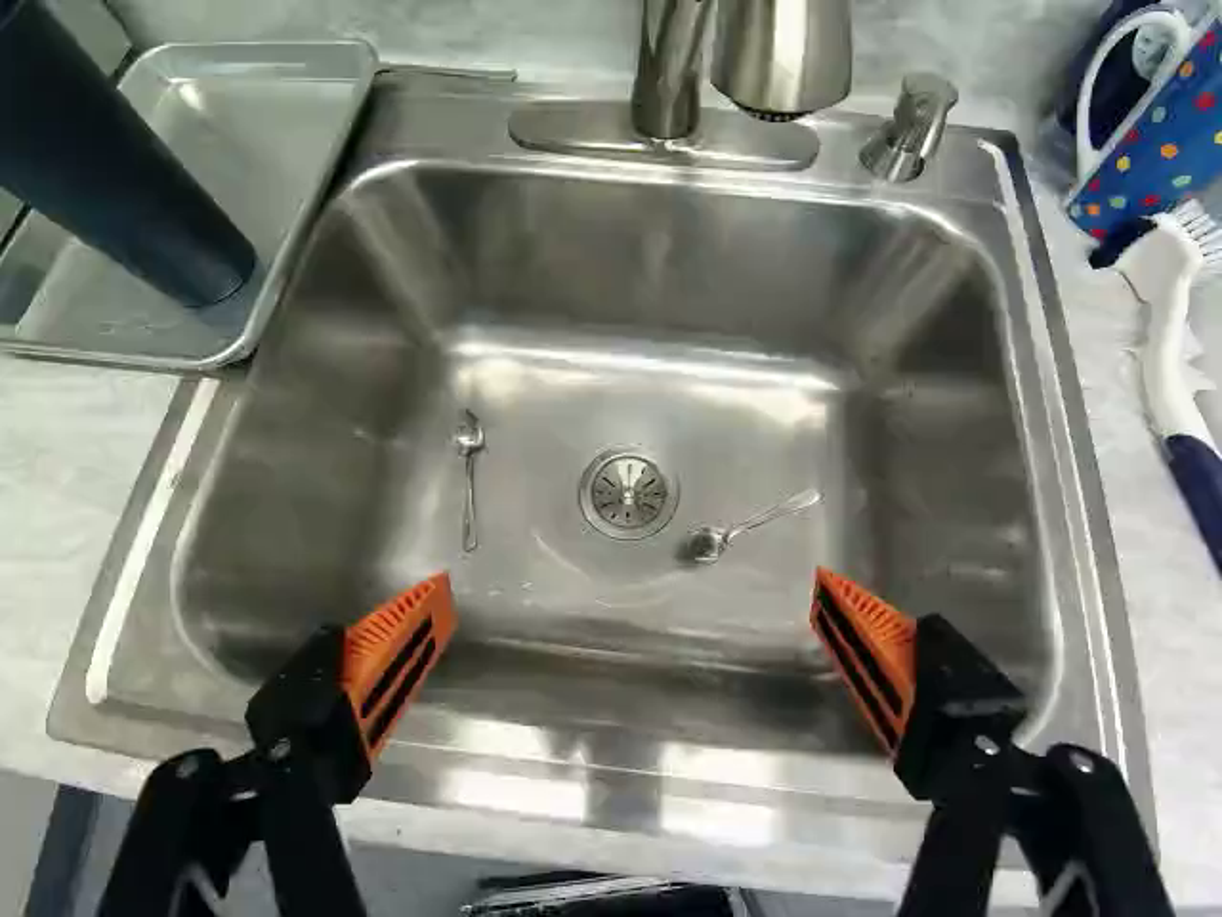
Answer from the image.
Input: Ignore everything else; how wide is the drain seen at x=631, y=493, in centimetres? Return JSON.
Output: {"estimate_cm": 10.7}
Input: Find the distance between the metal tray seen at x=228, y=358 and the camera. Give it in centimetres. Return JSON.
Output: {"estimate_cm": 28.8}
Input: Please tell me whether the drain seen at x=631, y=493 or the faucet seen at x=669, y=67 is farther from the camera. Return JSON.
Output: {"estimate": "drain"}
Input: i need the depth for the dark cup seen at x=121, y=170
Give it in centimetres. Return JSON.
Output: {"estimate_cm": 24.2}
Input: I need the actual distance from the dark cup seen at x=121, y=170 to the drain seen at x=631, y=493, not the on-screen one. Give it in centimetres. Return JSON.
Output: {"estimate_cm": 43.5}
